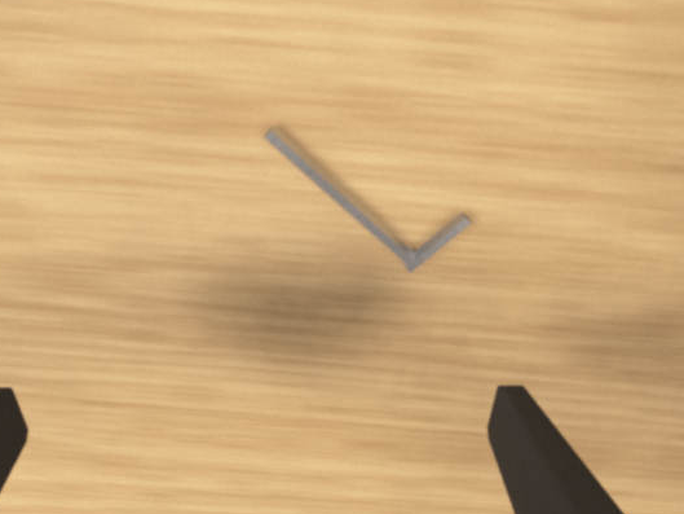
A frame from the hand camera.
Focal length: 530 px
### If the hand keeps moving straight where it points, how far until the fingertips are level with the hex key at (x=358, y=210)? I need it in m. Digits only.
0.044

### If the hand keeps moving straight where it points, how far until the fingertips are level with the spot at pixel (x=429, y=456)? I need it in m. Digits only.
0.046

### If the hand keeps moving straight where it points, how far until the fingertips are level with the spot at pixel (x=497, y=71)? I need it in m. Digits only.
0.047

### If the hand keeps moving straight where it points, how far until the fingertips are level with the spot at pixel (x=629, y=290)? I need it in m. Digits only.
0.046

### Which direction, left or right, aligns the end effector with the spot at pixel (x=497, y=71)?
right

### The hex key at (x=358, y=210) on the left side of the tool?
No

